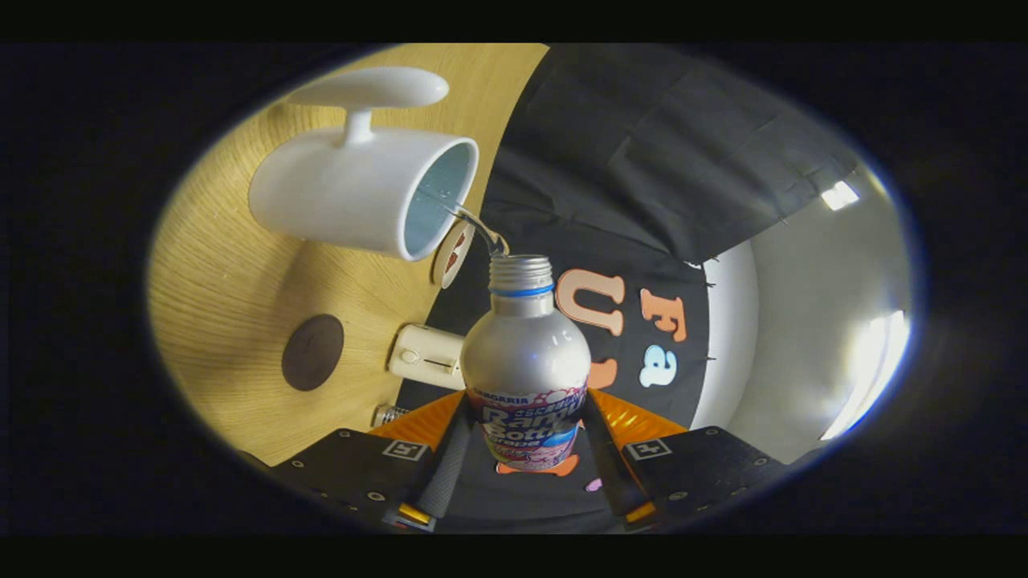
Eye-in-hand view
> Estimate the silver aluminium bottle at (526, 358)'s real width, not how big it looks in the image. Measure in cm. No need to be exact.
~6 cm.
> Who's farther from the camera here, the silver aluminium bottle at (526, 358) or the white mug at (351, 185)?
The silver aluminium bottle.
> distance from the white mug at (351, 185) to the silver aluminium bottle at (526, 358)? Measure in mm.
~95 mm.
